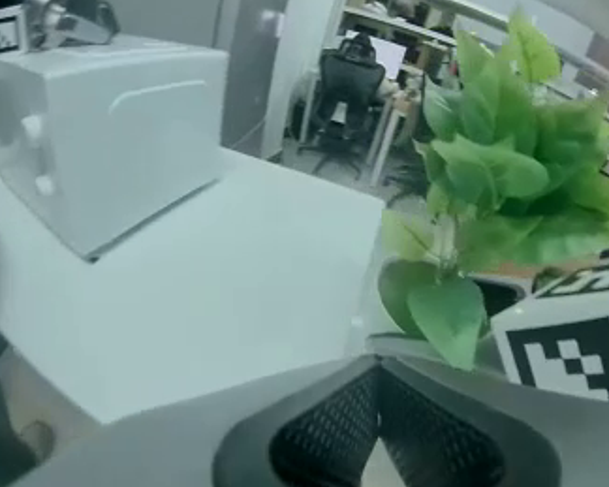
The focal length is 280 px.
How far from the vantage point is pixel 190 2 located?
0.616 meters

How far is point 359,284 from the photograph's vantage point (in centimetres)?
43.9

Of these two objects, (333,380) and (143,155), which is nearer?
(333,380)

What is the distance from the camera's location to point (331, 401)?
3.21 inches

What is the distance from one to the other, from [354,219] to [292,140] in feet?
8.392

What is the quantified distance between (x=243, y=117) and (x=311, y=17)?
6.058 ft

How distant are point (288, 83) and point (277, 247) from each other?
2268 mm

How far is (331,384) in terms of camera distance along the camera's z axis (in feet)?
0.281

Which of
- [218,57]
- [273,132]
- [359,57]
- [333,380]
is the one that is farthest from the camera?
[273,132]

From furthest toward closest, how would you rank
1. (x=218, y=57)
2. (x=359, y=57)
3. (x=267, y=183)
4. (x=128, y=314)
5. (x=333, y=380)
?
(x=359, y=57), (x=267, y=183), (x=218, y=57), (x=128, y=314), (x=333, y=380)

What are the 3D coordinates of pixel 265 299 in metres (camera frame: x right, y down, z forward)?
(-0.054, 0.077, 0.397)

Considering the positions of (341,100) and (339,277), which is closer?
(339,277)

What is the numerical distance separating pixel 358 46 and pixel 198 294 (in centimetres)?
218.5

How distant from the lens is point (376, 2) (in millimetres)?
2434

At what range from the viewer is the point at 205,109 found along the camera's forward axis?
1.497 feet

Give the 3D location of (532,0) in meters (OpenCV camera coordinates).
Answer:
(2.680, -3.121, 2.066)

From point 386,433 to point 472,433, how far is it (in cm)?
5.2

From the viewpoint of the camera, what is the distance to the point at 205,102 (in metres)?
0.447

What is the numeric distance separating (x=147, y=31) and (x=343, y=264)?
2.765 feet

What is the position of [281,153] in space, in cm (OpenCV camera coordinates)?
(-23.0, -80.6, 252.8)

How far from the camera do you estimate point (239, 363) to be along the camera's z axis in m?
0.322

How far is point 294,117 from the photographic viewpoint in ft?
9.437
